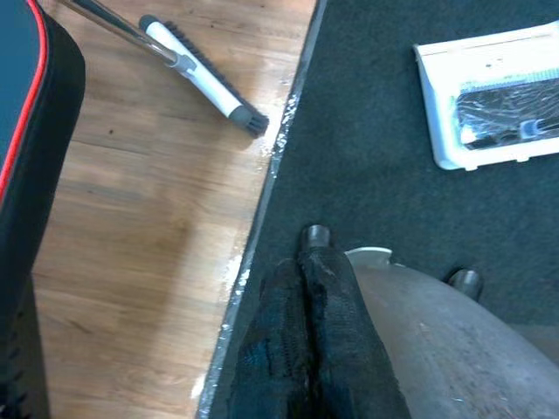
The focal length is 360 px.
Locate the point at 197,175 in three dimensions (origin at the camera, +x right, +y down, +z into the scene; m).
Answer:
(-0.166, -0.066, 0.668)

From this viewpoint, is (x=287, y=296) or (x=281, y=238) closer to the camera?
(x=287, y=296)

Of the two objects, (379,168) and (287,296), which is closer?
(287,296)

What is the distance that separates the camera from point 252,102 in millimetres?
680

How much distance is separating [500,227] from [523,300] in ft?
0.46

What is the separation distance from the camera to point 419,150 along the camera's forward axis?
0.65 m

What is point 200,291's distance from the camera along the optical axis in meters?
0.67

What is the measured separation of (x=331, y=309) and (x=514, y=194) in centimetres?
70.9

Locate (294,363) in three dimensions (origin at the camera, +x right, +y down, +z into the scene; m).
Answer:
(0.002, 0.026, 0.060)

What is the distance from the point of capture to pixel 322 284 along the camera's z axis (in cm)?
7.3

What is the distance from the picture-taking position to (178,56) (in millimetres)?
597

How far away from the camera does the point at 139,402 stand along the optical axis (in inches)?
26.33

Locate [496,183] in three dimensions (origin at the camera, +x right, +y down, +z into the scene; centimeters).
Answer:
(38.7, -4.8, 64.5)

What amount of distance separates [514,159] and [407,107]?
8.02 inches

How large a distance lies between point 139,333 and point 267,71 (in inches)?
21.92

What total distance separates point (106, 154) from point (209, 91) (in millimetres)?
242

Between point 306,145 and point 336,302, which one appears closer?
point 336,302

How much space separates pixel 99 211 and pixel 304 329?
71.3 centimetres

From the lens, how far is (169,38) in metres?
0.62

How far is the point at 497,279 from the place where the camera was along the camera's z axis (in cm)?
64.7

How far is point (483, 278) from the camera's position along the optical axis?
648 mm
